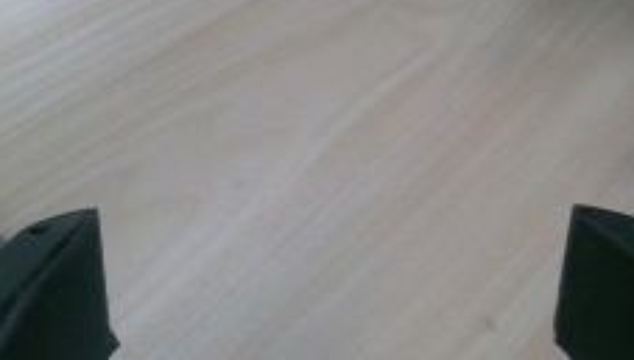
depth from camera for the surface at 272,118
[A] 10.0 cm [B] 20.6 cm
[B]
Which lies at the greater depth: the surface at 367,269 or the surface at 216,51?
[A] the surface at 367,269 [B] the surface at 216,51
[B]
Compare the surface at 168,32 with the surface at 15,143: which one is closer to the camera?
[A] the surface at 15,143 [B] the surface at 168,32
[A]
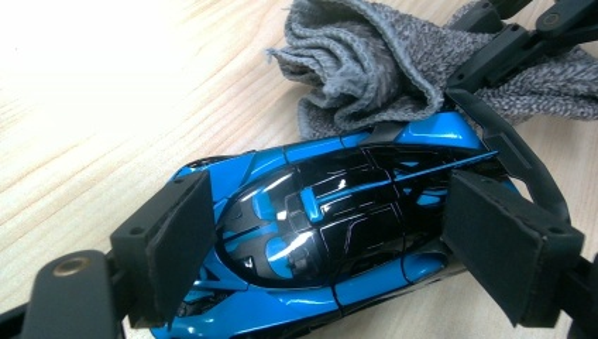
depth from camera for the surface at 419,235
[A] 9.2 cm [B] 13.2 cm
[A]
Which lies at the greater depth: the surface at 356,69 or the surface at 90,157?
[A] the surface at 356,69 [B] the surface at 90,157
[B]
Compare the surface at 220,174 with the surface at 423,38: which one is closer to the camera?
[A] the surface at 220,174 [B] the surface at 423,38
[A]
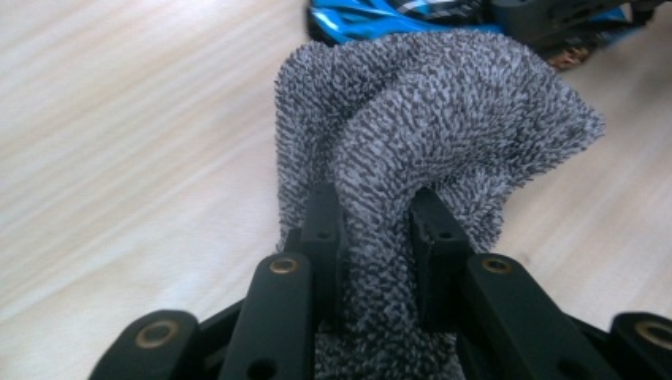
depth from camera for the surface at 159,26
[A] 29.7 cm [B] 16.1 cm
[B]
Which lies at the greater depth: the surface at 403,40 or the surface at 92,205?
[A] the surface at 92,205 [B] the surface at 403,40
[A]
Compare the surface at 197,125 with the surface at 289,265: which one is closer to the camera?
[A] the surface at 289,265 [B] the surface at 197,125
[A]
